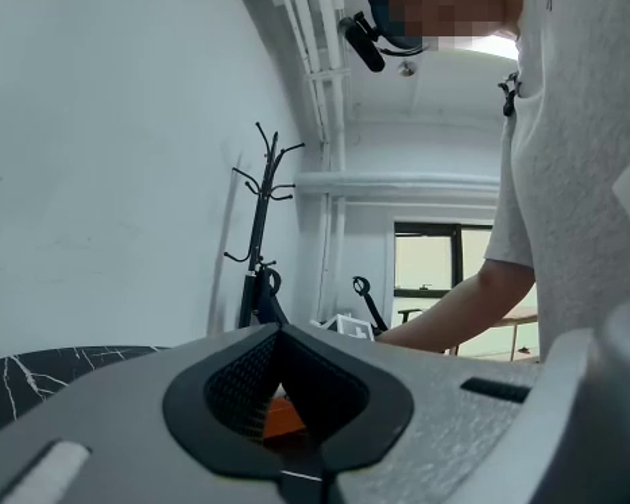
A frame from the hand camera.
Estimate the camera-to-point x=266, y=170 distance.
~3.1 ft
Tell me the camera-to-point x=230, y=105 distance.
~2.7 ft
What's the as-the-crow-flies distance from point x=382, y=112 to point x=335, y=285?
~8.2 ft
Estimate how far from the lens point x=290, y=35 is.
~5.1 ft
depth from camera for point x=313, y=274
~7.8 ft
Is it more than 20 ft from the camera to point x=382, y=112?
no
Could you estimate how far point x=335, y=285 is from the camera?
~7.2 ft
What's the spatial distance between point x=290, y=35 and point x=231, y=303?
~9.3 ft
